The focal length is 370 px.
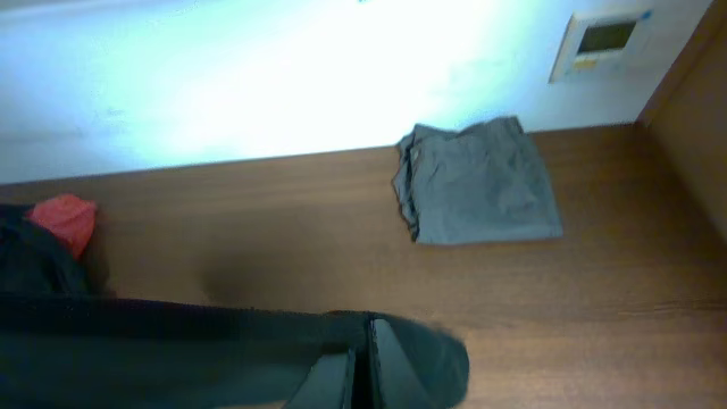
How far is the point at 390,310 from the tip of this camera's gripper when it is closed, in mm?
547

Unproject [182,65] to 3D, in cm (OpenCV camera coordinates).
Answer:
(-32.2, -24.9, 66.2)

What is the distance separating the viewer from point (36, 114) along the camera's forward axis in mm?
744

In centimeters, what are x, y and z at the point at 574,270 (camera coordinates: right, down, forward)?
(36.3, 11.5, 62.1)

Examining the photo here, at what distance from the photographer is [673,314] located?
562mm

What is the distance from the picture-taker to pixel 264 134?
80.5 centimetres

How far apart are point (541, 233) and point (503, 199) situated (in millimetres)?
86

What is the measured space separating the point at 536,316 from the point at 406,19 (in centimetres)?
52.6

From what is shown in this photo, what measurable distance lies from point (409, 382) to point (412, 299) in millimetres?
586

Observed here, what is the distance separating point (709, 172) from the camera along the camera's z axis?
0.65 m

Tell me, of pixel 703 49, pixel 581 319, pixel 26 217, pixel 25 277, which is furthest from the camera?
pixel 26 217

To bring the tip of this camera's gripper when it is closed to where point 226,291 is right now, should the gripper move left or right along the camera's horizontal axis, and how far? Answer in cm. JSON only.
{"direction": "left", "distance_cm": 24.5}

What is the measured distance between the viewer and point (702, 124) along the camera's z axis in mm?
654

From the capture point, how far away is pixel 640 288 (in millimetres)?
591

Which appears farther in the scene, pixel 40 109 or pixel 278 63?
pixel 40 109

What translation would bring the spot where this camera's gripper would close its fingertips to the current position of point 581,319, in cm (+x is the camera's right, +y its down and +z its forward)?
(34.7, 14.8, 47.9)

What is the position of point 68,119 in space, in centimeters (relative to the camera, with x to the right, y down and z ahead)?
(-60.7, -17.4, 76.0)

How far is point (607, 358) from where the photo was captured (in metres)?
0.54

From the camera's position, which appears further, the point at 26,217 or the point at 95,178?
the point at 95,178

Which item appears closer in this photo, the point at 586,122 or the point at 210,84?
the point at 210,84

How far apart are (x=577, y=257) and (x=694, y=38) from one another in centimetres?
43.0

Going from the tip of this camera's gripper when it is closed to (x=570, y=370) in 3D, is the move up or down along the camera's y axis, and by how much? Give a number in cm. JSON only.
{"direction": "down", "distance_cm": 21.1}

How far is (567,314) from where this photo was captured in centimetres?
58.2

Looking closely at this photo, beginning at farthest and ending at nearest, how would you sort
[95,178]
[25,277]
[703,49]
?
[95,178] > [25,277] > [703,49]

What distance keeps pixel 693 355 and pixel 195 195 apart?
928mm

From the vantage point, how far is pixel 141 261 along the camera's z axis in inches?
29.02

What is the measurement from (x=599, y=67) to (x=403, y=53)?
36.8 cm
